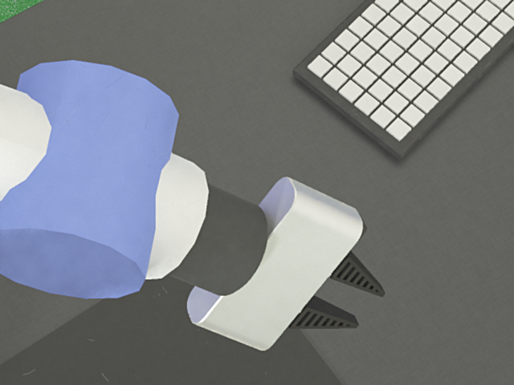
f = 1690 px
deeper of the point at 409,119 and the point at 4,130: The point at 409,119
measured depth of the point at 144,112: 1.03 m
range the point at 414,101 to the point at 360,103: 0.05 m
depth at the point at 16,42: 1.57 m
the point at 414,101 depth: 1.54 m
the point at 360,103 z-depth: 1.53 m
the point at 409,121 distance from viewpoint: 1.53 m
